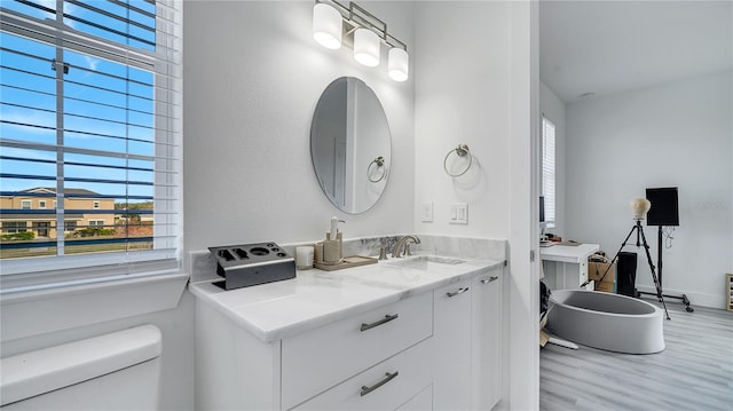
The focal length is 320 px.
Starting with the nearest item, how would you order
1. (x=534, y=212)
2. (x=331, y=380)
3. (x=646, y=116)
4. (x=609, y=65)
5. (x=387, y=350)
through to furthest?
(x=331, y=380), (x=387, y=350), (x=534, y=212), (x=609, y=65), (x=646, y=116)

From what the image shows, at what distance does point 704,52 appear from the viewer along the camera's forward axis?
3.23 meters

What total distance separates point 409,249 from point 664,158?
4224 mm

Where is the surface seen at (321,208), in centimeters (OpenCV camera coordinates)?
(-22, 2, 152)

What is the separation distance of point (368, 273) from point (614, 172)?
462 cm

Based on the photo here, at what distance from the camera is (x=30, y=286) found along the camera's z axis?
0.85 meters

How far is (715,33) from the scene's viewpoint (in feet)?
9.50

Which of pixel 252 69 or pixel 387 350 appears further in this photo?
pixel 252 69

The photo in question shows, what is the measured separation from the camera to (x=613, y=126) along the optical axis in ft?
14.4

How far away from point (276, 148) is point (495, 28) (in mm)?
1333

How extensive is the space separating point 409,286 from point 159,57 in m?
1.16

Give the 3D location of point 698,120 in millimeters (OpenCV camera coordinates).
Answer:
(4027, -1029, 3861)

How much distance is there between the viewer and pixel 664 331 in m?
2.96

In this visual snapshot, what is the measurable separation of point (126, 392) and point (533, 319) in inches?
65.0

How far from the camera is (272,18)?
1330mm

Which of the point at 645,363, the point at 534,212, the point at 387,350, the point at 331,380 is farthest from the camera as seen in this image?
the point at 645,363

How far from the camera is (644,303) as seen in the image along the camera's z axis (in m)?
2.69

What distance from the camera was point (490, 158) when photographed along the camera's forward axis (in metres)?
1.72

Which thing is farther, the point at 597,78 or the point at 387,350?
the point at 597,78

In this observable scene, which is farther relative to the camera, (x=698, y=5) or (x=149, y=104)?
(x=698, y=5)

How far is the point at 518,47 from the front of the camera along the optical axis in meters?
1.61

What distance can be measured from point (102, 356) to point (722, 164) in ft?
18.6

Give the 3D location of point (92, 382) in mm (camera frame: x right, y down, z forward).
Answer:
(-695, 450, 806)
